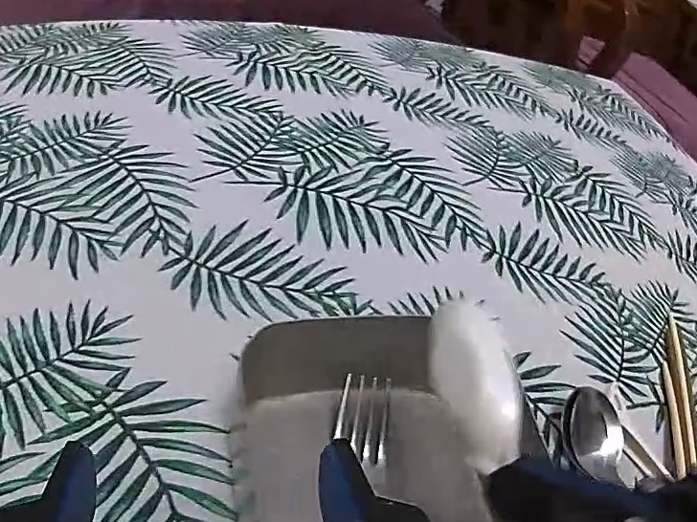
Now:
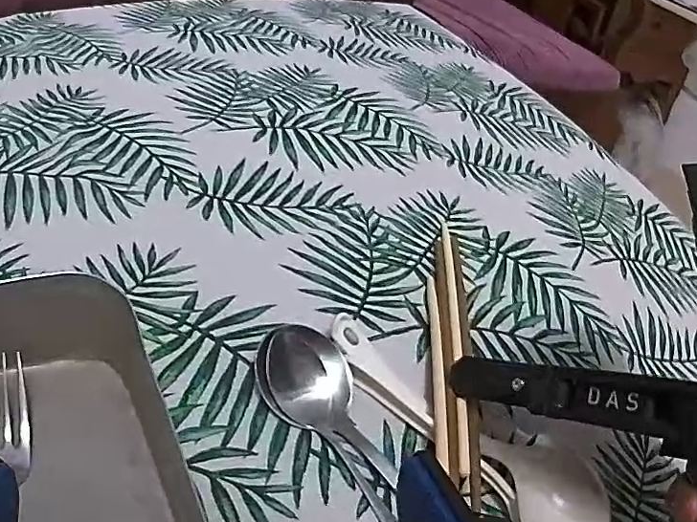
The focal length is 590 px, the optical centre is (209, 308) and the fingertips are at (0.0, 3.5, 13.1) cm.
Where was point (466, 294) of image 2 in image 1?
[689, 381]
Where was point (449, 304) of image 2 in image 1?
[681, 389]
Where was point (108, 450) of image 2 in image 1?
[448, 478]
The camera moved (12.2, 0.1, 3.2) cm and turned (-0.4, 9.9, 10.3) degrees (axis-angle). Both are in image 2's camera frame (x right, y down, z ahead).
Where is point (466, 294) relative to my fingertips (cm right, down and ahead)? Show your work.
Same point in image 1: (689, 381)
Lens distortion: too large to triangulate
Depth by eye ≈ 32.4 cm
Right of the camera ≈ 15.1 cm
Down from the camera ≈ -0.8 cm
Offset = (right, down, depth) − fingertips = (15.1, -0.8, 32.4) − (0.0, 3.5, 13.1) = (15.1, -4.3, 19.3) cm
Between the fingers? no
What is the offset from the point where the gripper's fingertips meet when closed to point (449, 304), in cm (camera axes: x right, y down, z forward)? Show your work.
Same point in image 1: (681, 389)
Lens distortion: too large to triangulate
Depth by eye ≈ 30.2 cm
Right of the camera ≈ 13.0 cm
Down from the camera ≈ -0.2 cm
Offset = (right, down, depth) − fingertips = (13.0, -0.2, 30.2) − (0.0, 3.5, 13.1) = (13.0, -3.7, 17.1) cm
Between the fingers? no
